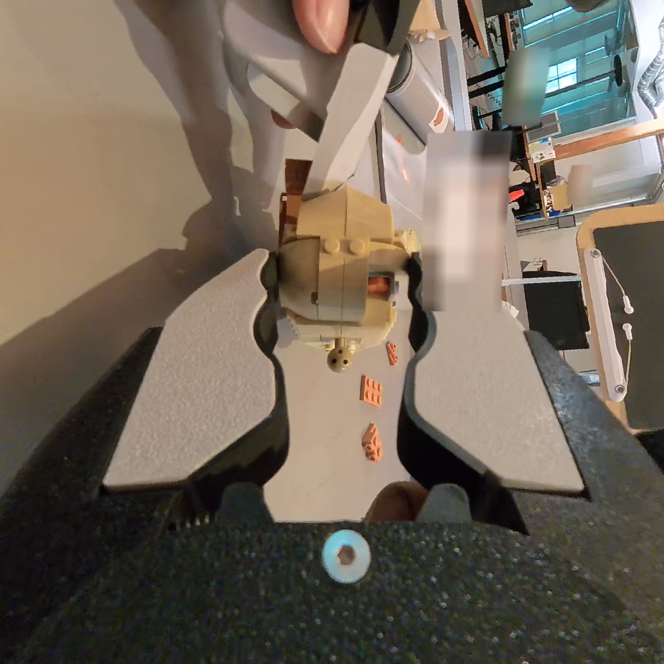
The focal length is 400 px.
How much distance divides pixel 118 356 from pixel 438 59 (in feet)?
2.050

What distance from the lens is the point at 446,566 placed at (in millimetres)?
53

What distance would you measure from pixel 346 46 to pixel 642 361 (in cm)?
59.8

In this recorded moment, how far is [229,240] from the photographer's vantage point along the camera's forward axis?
16.9 centimetres

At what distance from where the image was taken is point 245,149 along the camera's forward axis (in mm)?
180

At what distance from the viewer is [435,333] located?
0.090m

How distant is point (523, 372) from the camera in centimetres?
8.2

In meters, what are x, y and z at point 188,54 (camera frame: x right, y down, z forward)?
(-0.060, -0.117, 0.154)

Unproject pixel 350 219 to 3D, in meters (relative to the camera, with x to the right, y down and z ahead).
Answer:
(0.007, -0.040, 0.135)

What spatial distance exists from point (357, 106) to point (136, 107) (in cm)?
7.9

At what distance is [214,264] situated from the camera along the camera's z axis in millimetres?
162

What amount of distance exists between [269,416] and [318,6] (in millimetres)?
116

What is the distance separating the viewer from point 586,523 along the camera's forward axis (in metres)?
0.060

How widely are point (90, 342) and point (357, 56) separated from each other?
0.120 m

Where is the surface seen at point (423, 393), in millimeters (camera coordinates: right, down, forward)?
(18, 11, 78)

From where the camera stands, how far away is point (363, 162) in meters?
0.290

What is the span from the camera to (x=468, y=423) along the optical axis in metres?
0.073
